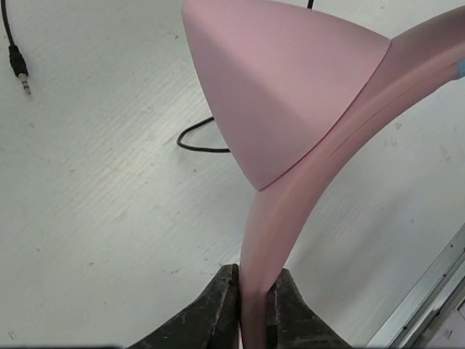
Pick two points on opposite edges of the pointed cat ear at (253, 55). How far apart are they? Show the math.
Real span ≈ 4.7 cm
Edges: (189, 0), (334, 124)
Span in pixels = √((334 - 189)² + (124 - 0)²) = 191 px
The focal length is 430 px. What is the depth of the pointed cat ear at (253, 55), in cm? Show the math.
Distance = focal length · real span / span in pixels = 430 · 4.7 / 191 = 10.6 cm
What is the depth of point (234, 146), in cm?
11.8
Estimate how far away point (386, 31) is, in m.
0.36
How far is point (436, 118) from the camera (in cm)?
37.5
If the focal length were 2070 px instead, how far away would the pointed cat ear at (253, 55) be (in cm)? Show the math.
Distance = focal length · real span / span in pixels = 2070 · 4.7 / 191 = 50.9 cm
